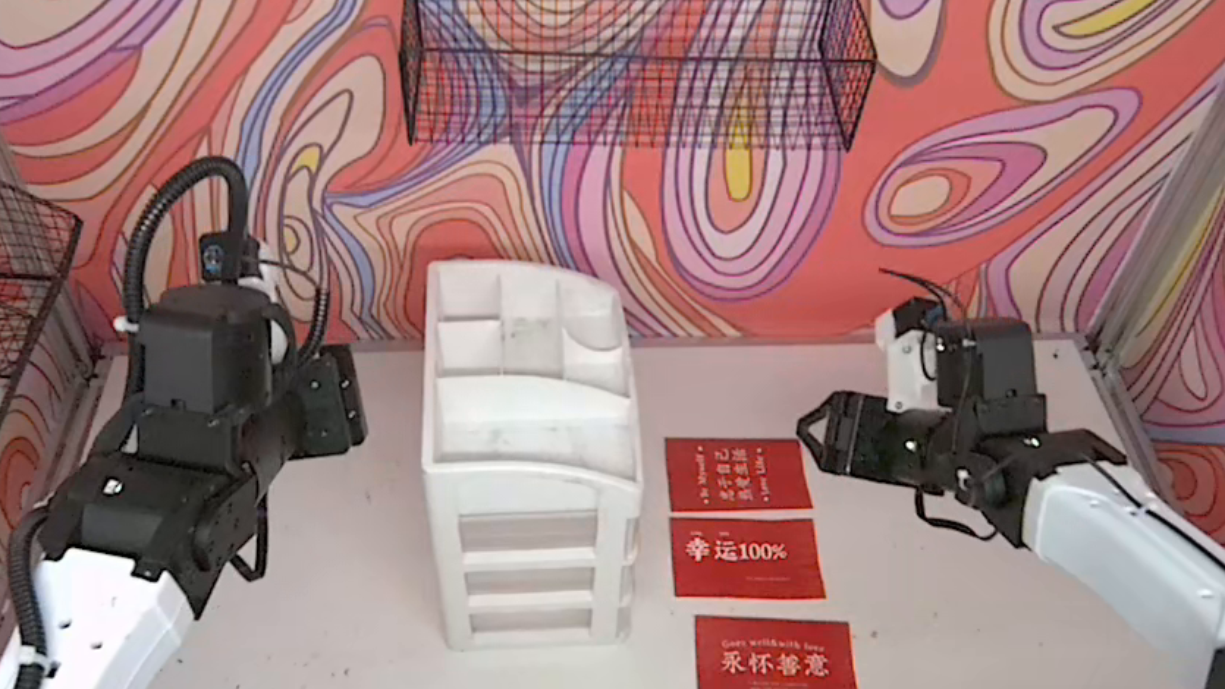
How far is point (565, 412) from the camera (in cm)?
87.6
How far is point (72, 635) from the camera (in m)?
0.48
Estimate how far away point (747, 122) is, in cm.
105.4
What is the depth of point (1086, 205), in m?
1.14
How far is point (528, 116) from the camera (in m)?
1.06
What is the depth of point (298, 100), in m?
1.04
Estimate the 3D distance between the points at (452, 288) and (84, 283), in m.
0.51
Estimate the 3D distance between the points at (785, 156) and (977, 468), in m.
0.52
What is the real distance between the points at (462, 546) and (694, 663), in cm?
26.0
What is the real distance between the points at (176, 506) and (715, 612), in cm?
61.0
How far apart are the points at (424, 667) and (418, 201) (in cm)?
48.3
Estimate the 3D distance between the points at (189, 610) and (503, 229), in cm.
72.0
